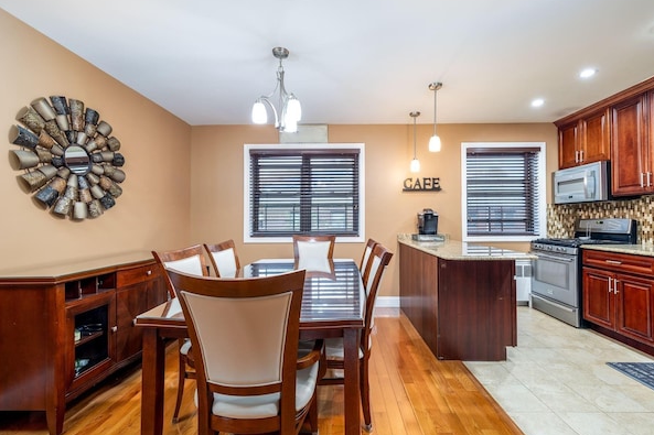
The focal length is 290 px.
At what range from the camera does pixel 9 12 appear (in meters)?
1.90

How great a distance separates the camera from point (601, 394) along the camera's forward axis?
6.41ft

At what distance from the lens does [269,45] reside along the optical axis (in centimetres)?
219

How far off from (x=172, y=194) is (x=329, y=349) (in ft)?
9.65

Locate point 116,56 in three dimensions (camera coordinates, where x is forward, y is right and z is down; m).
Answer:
(2.39, -1.68, -1.28)

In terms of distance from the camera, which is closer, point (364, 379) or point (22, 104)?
point (364, 379)

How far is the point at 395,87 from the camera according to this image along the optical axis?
2.88 m

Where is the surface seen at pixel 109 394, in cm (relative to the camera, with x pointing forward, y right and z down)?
(212, -154, 126)

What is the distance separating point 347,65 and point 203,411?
2510mm

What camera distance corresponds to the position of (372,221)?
3.97 metres

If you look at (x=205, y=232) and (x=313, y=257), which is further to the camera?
(x=205, y=232)

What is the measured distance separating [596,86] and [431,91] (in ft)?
5.24

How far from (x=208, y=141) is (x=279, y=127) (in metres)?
2.11

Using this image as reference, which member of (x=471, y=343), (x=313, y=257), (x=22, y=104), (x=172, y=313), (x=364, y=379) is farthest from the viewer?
(x=313, y=257)

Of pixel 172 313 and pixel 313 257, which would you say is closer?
pixel 172 313

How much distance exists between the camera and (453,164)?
3.97 meters

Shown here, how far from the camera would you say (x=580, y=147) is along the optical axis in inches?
139

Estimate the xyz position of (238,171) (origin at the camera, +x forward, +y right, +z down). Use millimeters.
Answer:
(4047, -1199, -632)

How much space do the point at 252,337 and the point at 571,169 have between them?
167 inches

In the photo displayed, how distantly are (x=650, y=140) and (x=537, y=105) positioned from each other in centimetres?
104

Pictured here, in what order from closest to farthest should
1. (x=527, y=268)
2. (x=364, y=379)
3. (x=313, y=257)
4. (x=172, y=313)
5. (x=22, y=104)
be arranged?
(x=172, y=313) → (x=364, y=379) → (x=22, y=104) → (x=313, y=257) → (x=527, y=268)

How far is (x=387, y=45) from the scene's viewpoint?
2.18m

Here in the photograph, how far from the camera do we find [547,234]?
12.7 feet
